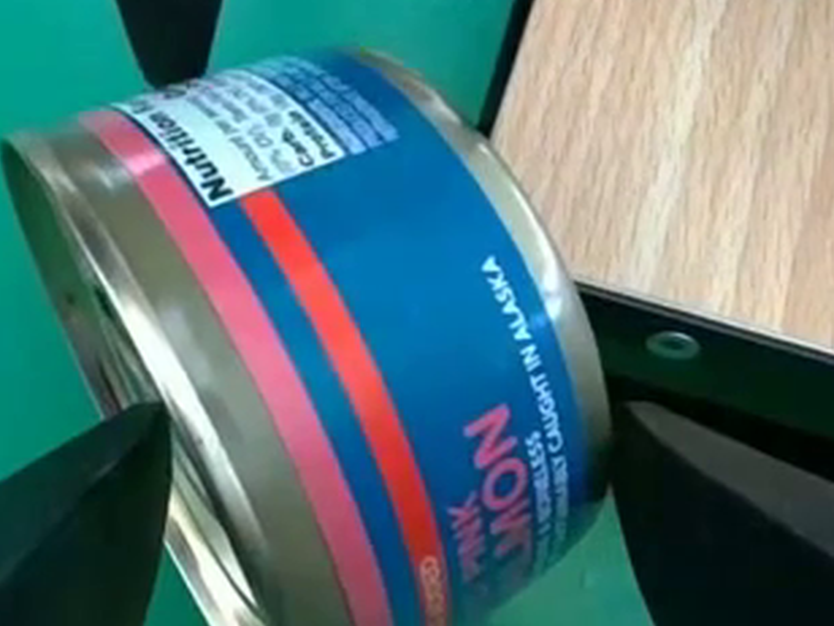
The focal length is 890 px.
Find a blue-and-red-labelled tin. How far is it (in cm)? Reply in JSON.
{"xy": [301, 269], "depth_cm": 8.8}
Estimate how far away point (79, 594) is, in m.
0.076
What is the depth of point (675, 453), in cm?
9.4
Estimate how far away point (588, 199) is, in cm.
13.6
